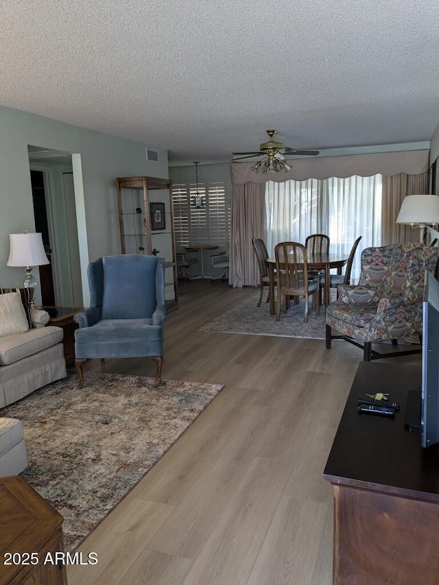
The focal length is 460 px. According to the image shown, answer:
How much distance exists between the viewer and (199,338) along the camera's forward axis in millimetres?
5219

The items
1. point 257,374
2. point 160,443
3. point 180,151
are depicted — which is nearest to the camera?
point 160,443

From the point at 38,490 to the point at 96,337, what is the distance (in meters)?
1.61

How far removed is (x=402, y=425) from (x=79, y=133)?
4934 millimetres

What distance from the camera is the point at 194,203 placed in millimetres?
9805

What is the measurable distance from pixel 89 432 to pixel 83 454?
0.29 m

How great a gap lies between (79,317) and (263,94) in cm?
254

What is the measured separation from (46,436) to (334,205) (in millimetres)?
6833

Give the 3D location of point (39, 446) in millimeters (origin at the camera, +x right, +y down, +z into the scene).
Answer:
(-1108, 946, 2814)

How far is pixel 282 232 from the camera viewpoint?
8852mm

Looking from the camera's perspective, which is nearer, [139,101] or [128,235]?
[139,101]

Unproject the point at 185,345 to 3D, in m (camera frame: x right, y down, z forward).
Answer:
(-0.37, 0.57, 4.96)

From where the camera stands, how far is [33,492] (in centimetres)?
143

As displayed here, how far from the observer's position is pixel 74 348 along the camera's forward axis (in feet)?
14.0

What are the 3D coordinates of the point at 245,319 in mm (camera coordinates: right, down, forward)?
(353, 357, 6109)

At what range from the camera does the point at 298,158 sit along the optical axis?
8.27m

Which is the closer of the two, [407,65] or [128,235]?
[407,65]

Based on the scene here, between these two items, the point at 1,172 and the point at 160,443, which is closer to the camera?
the point at 160,443

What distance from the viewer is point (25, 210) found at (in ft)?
14.8

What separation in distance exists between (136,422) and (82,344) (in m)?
1.00

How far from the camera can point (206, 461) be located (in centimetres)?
261

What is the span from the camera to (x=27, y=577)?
1.16 metres

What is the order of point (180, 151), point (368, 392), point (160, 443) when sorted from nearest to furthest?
point (368, 392) → point (160, 443) → point (180, 151)
